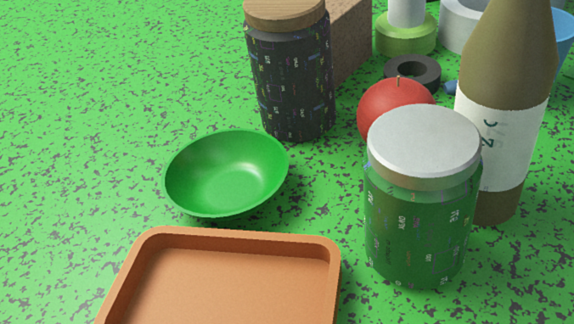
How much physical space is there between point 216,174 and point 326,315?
7.45 inches

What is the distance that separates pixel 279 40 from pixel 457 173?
197 millimetres

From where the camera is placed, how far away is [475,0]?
0.608m

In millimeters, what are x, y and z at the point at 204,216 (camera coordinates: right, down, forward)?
(-64, 43, 393)

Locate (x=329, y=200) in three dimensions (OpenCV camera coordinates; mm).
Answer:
(37, 33, 430)

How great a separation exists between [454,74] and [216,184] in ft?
0.955

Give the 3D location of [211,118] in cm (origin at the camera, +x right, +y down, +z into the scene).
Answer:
(-8.0, -4.7, 53.8)

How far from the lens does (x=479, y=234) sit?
0.384 metres

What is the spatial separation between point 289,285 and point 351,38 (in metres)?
0.291

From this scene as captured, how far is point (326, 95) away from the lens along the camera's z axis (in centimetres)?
46.2

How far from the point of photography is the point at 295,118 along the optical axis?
46.3 cm

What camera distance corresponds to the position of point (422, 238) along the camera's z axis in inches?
12.27

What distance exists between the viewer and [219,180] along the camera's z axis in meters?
0.460

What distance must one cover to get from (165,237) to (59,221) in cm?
11.7

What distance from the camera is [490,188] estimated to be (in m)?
0.361

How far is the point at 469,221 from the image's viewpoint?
321 millimetres

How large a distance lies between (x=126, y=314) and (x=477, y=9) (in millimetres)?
529

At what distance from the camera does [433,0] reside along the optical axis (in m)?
0.670
